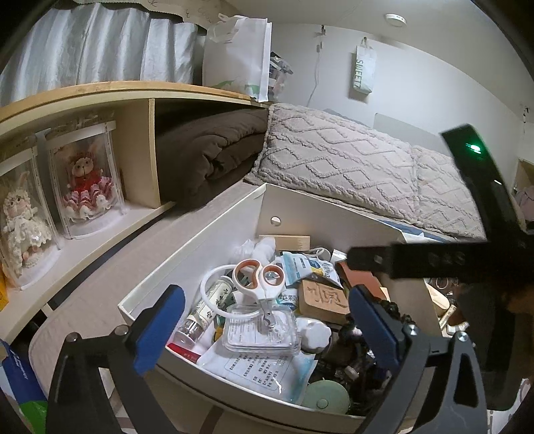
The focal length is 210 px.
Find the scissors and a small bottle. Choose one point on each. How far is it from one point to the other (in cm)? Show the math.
Scissors: at (264, 291), depth ≈ 21.5 cm
Small bottle: at (201, 315), depth ≈ 20.9 cm
Offset in the image plane ≈ 7.7 cm
Depth offset = 21.5 − 20.9 = 0.6 cm
Total distance = √(offset in the image plane² + depth offset²) = √(7.7² + 0.6²) = 7.7 cm
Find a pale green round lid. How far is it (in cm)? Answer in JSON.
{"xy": [325, 395], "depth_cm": 13.5}
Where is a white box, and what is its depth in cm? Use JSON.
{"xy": [332, 225], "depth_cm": 34.6}
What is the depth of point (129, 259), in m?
0.317
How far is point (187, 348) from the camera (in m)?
0.175
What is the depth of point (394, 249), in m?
0.089
